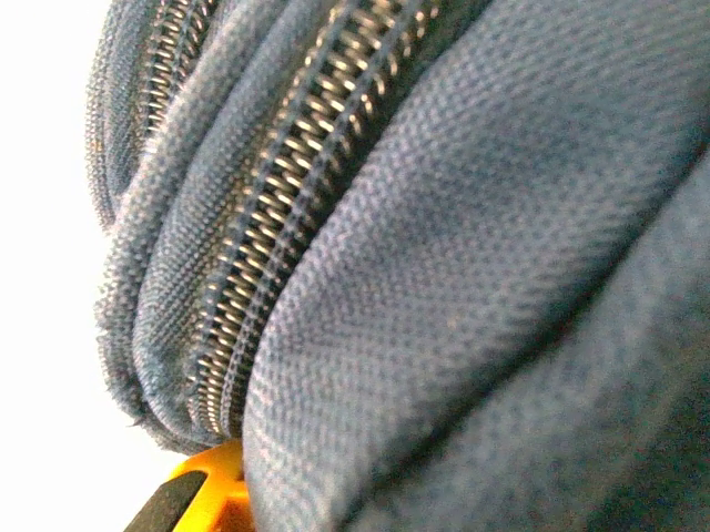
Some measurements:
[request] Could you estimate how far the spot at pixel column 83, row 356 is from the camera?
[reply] 552 mm.
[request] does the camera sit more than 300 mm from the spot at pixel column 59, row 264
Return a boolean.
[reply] True
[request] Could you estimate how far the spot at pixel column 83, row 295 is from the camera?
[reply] 556 mm.
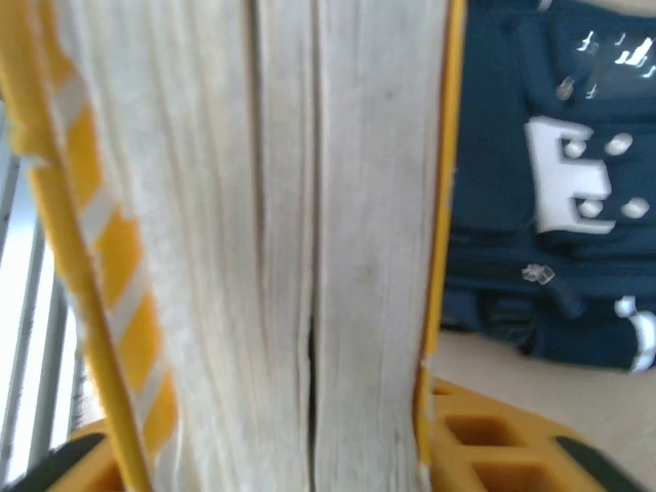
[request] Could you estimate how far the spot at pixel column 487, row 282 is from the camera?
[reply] 292 mm.
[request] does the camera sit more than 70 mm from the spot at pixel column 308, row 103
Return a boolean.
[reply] False
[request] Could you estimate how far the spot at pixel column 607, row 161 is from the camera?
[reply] 334 mm.
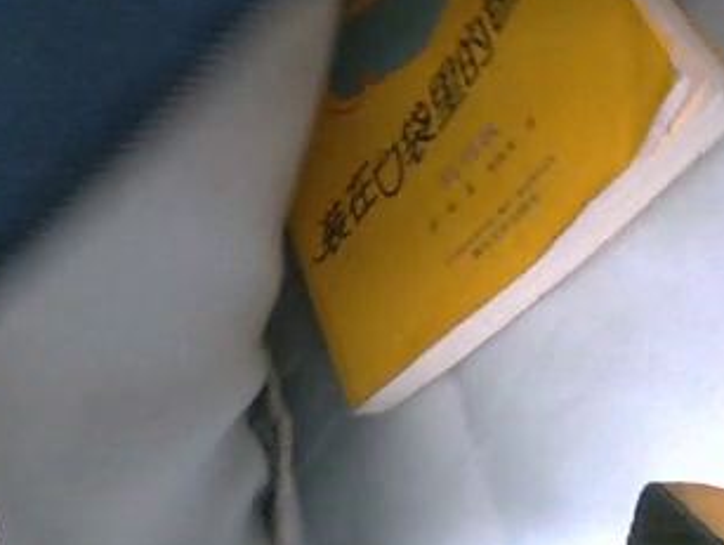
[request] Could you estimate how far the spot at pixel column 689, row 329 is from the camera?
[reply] 226 mm.
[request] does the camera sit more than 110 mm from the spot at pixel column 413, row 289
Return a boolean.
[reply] True
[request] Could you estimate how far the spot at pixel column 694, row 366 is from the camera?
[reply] 225 mm.
